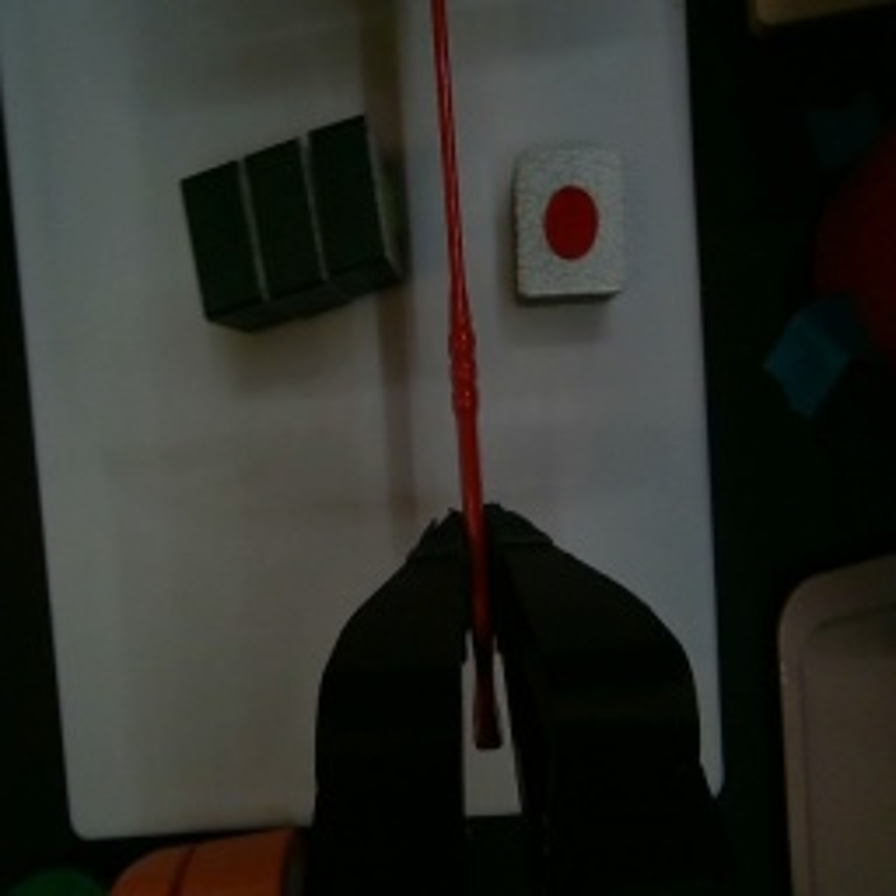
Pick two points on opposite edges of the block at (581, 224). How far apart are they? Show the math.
Physical span ≈ 3.4 cm
Opposite edges: (516, 224), (621, 224)
Span in the image = 621 - 516 = 105 px
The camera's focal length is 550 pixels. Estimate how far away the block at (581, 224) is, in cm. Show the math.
Depth = focal length · physical span / span in the image = 550 · 3.4 / 105 = 17.8 cm
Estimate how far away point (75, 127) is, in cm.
20.3
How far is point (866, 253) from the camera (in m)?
0.158
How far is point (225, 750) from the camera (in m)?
0.208
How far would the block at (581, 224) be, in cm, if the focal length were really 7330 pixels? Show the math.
Depth = focal length · physical span / span in the image = 7330 · 3.4 / 105 = 237.4 cm
